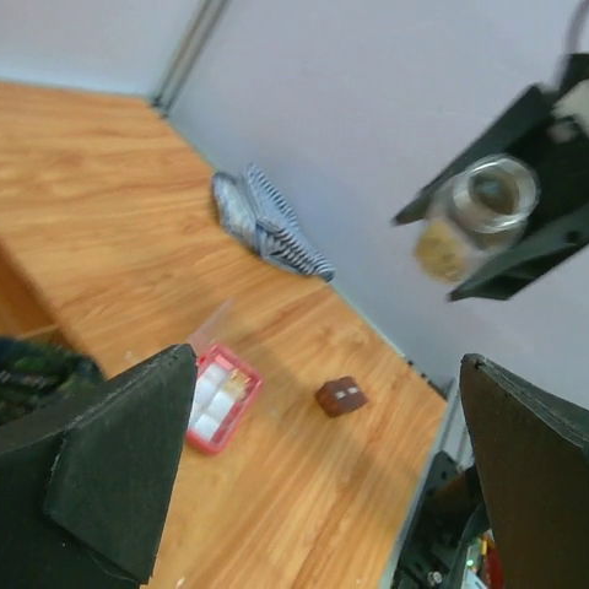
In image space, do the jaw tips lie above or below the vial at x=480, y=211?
below
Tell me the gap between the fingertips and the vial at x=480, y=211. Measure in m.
0.141 m
